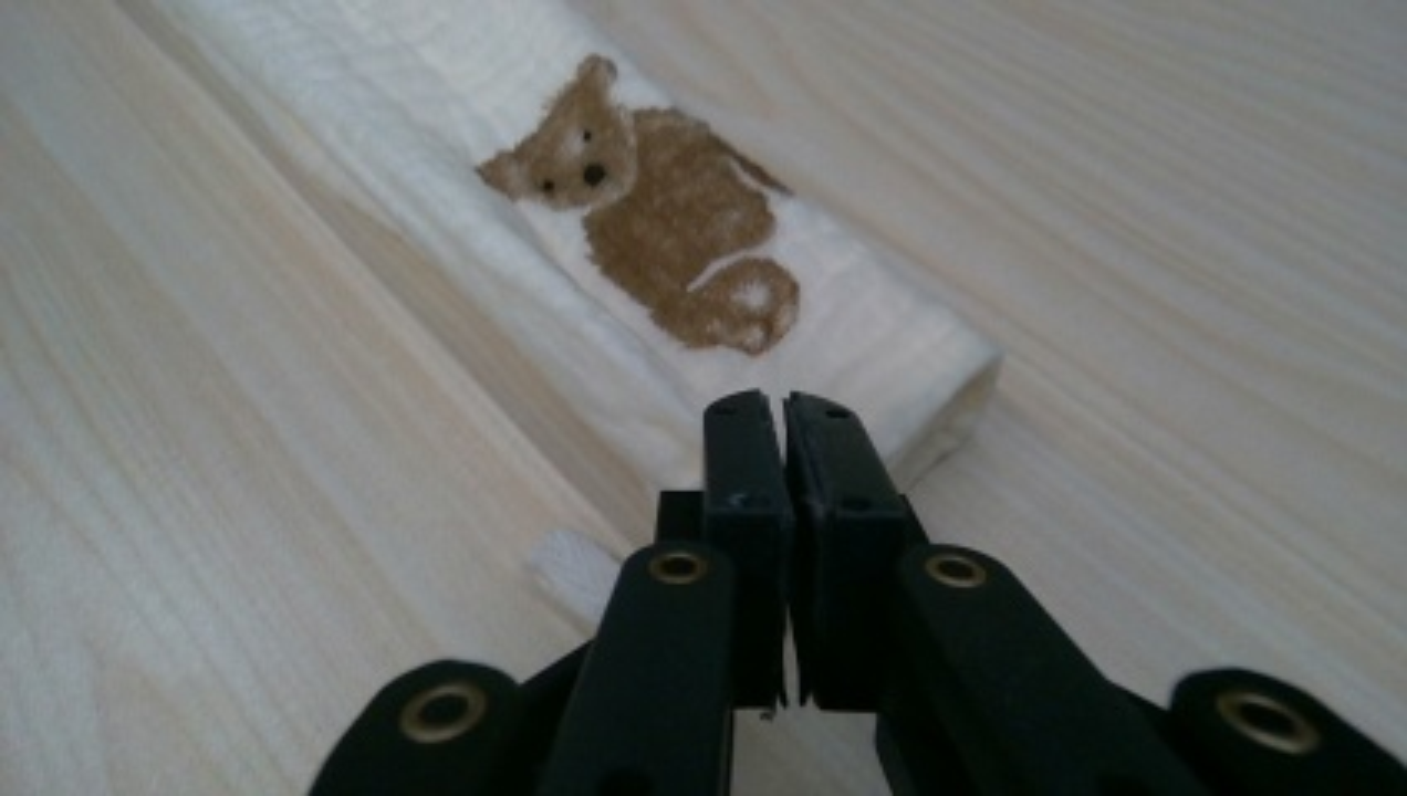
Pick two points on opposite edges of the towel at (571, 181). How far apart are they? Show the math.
Real span ≈ 5.9 cm
Edges: (480, 305), (645, 81)
Span in the image = √((645 - 480)² + (305 - 81)²) = 278 px
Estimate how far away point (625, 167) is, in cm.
14.6
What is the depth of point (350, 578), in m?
0.12
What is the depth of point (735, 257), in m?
0.13
